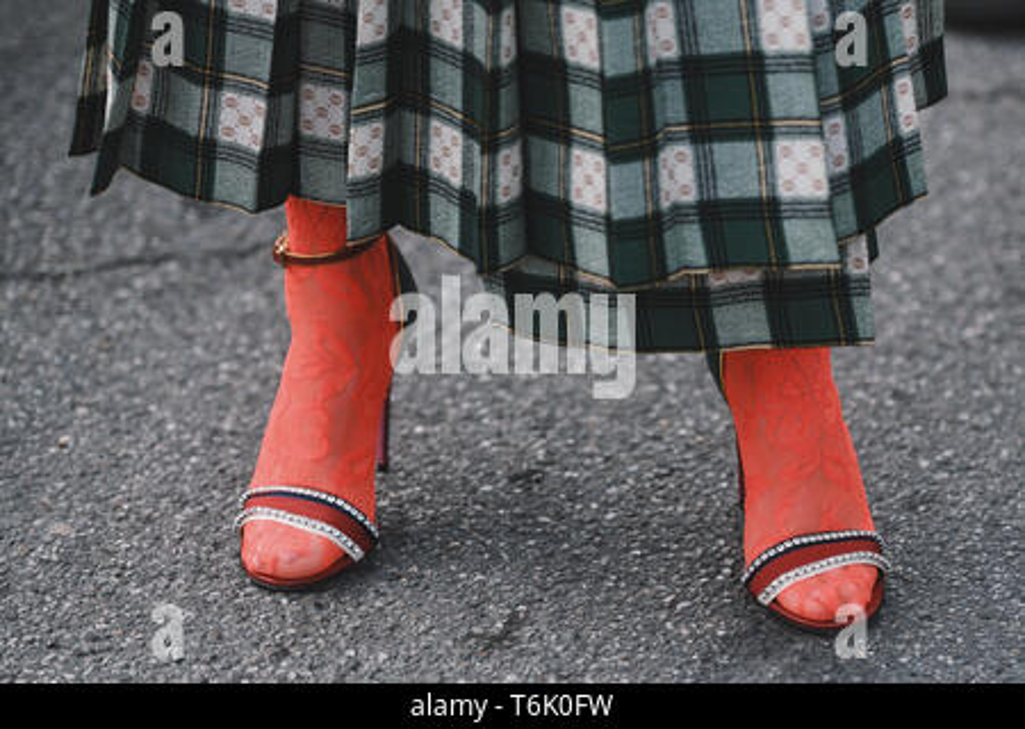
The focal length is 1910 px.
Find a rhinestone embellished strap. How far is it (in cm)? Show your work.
Position in the image: (812, 559)
Opposite edges: (743, 579), (880, 541)
Size in pixels = √((880 - 743)² + (579 - 541)²) = 142 px
Real size ≈ 8.5 cm
Depth = focal length × real size / size in pixels = 1910 × 8.5 / 142 = 114.3 cm
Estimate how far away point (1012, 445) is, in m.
1.355
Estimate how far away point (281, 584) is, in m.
1.179
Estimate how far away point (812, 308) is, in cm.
106.8
